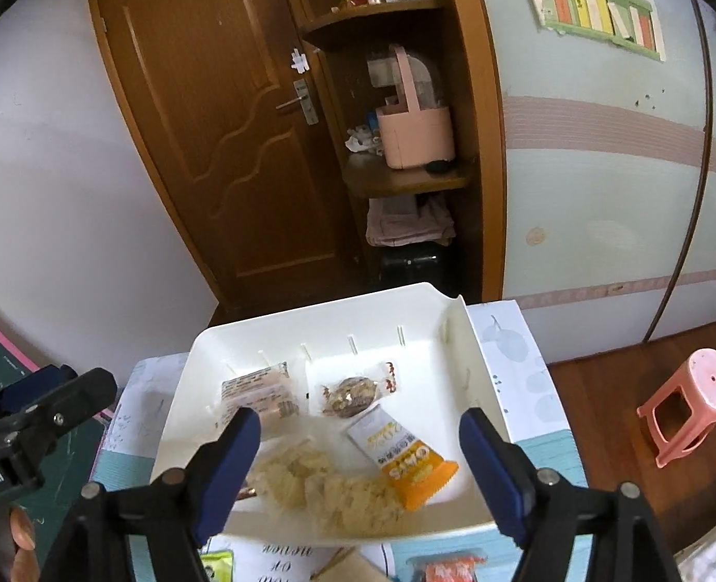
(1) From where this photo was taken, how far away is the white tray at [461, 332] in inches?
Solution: 12.0
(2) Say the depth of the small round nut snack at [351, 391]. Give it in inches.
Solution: 12.4
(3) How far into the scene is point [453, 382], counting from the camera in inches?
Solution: 12.8
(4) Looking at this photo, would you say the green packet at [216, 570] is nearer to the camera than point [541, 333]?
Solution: yes
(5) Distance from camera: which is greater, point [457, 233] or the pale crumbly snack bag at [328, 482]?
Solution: point [457, 233]
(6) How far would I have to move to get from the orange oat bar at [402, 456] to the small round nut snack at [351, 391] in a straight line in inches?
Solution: 3.8
